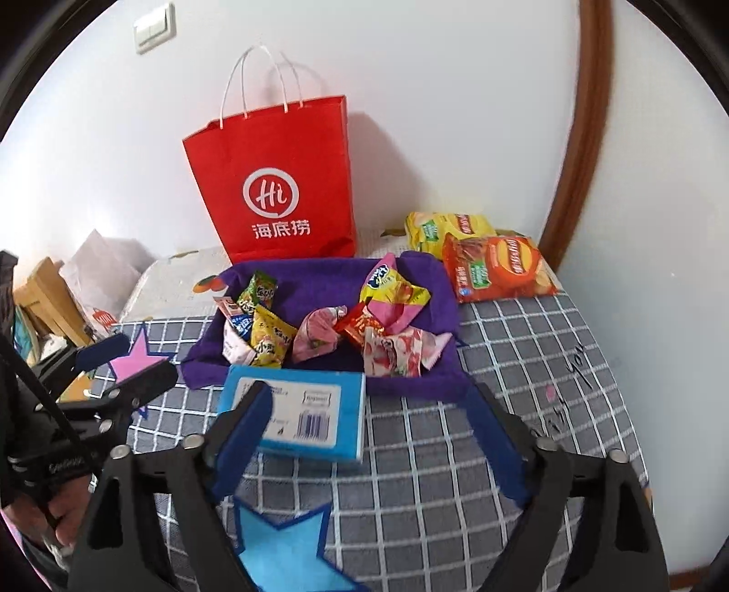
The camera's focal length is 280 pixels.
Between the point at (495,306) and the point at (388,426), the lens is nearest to the point at (388,426).
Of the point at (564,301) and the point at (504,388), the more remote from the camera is the point at (564,301).
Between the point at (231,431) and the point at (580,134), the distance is 678 millimeters.
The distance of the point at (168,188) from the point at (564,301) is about 795 millimeters.
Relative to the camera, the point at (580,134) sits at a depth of 362 millimeters.
